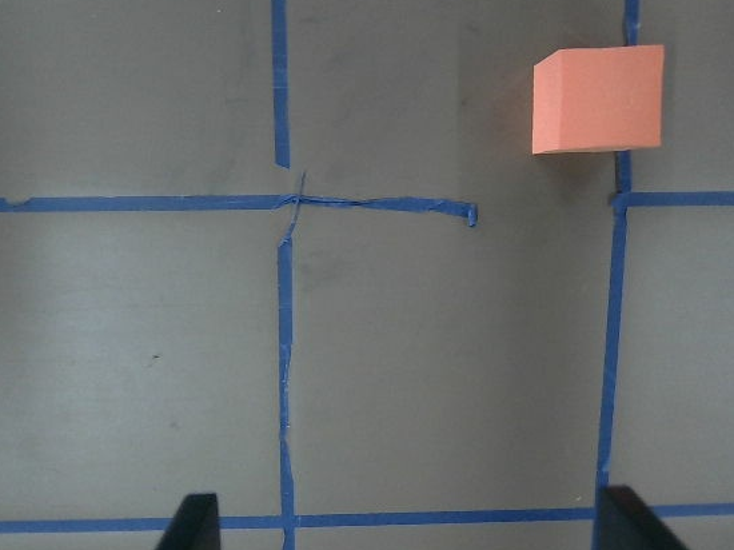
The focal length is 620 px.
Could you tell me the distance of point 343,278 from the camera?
1.435ft

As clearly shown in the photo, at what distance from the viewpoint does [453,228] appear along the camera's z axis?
1.431ft

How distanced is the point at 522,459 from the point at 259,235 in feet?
0.838

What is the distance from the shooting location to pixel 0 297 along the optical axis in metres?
0.428

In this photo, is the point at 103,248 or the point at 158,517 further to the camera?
the point at 158,517

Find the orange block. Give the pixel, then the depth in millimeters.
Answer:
[598,99], 369 millimeters

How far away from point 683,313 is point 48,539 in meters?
0.498

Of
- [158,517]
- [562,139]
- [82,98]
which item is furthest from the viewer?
[158,517]

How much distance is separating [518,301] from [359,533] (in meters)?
0.211

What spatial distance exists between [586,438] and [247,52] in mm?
367

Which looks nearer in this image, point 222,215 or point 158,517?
point 222,215

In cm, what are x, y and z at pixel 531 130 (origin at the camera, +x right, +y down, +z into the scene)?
(11.3, -10.0, 42.9)

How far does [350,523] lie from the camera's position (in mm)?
465

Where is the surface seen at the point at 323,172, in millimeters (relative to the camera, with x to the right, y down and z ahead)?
(-30, -70, 426)

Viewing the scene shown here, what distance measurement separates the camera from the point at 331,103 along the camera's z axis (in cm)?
42.0

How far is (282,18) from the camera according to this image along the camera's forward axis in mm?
410

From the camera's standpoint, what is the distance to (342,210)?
1.413 ft

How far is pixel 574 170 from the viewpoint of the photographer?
43.5cm
